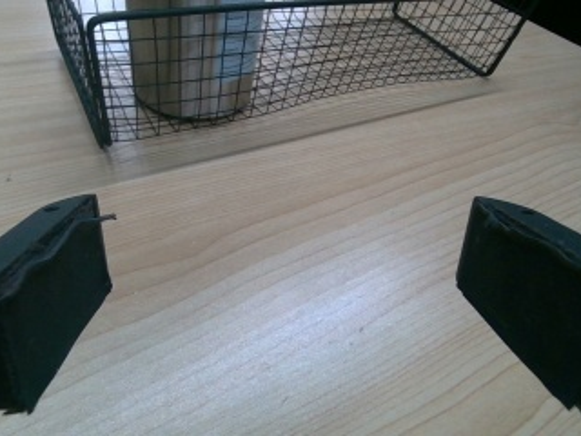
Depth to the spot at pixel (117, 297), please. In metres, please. 0.172
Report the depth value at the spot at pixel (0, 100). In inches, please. 9.6
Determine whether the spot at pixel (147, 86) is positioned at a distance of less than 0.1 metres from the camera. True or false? false
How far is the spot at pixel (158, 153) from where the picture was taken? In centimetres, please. 23.8
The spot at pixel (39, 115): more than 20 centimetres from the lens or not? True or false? true
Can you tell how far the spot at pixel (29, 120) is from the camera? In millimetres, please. 237
